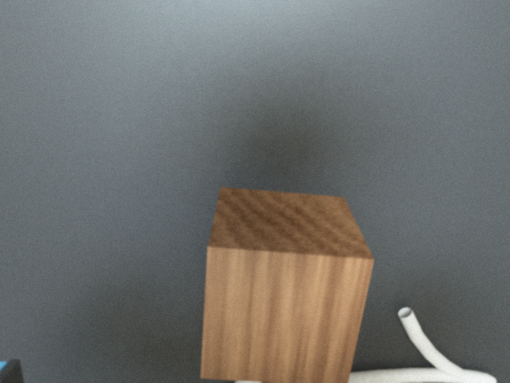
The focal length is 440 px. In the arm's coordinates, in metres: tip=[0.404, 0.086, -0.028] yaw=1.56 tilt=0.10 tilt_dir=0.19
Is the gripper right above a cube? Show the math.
Cube: at (283, 288)
Where the gripper would land: (266, 291)
Offset right in the image ≈ 0.005 m
Offset up in the image ≈ 0.000 m
Image right, in the arm's axes = (cos(yaw), sin(yaw)) = (cos(1.56), sin(1.56)) = (0.011, 1.000)
Image up, in the arm's axes = (-sin(yaw), cos(yaw)) = (-1.000, 0.011)
Move = offset right * image right + offset up * image up = 0.005 * (0.011, 1.000) + 0.000 * (-1.000, 0.011) = (0.000, 0.005) m
New position = tip + move = (0.404, 0.086) + (0.000, 0.005) = (0.404, 0.091) m
Length of the move = sqrt(0.000^2 + 0.005^2) = 0.005 m
Lined up (within 0.02 m)? 0.005 < 0.02, so yes
